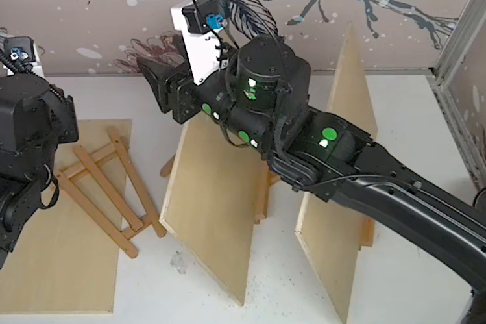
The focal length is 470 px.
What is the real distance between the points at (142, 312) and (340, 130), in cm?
55.4
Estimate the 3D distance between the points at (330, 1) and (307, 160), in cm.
74.6
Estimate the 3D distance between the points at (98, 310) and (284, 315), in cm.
33.6
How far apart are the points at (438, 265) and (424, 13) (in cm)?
83.7
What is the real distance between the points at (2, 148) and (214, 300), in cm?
54.8
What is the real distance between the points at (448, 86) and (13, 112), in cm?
118.0
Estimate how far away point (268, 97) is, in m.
0.458
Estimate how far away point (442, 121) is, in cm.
114.9
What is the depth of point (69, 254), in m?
0.924
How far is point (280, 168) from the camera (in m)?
0.486
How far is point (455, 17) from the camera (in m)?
1.144
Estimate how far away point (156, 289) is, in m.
0.876
